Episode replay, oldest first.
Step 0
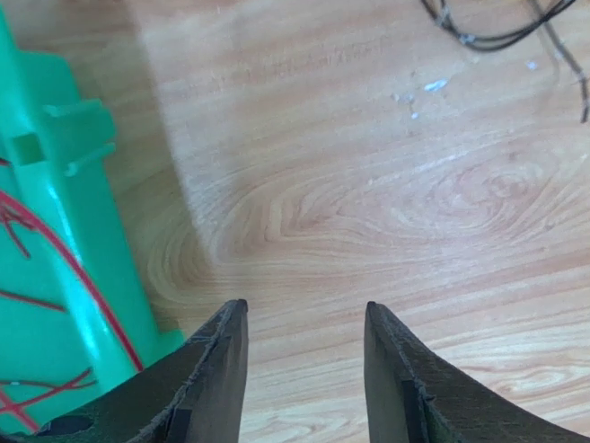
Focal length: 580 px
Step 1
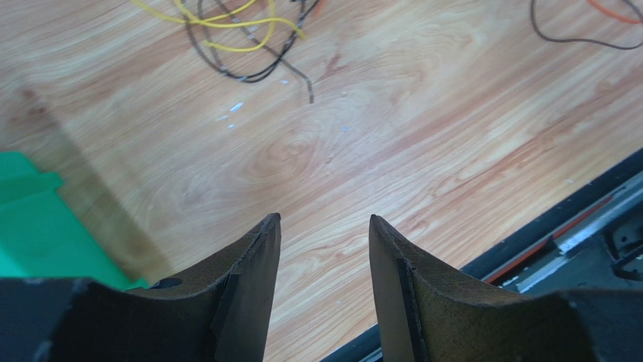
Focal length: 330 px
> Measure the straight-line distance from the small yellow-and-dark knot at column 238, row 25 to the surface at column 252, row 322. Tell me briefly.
Around 195 mm.
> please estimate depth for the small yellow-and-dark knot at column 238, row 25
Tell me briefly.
I'd say 218 mm.
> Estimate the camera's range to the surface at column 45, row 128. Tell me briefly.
205 mm, roughly.
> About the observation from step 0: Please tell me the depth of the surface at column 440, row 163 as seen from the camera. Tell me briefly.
The surface at column 440, row 163 sits about 230 mm away.
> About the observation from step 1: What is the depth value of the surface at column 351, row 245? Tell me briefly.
Close to 262 mm.
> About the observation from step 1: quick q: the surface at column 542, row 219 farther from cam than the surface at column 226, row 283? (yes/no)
Yes
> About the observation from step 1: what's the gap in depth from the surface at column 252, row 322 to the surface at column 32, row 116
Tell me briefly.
Close to 109 mm.
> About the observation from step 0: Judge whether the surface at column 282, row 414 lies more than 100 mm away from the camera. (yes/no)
Yes
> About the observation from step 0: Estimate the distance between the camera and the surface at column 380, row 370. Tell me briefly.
Around 114 mm.
